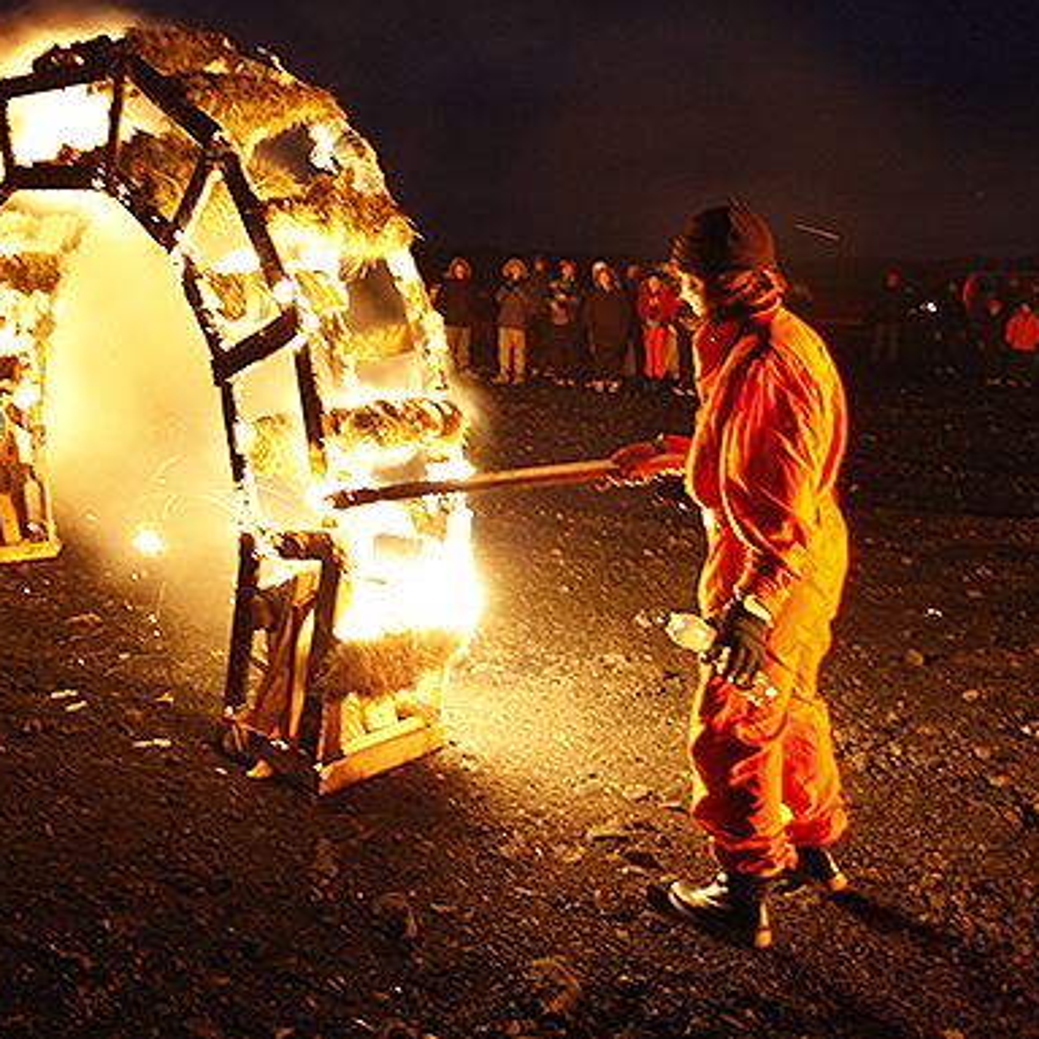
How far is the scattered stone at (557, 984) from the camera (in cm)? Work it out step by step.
Edges: (539, 958), (572, 1019)
True size: about 24.6 cm
Size in pixels = sqrt((572 - 539)^2 + (1019 - 958)^2) = 69 px
Focal length: about 1090 px
Distance = focal length * true size / size in pixels = 1090 * 24.6 / 69 = 388.6 cm
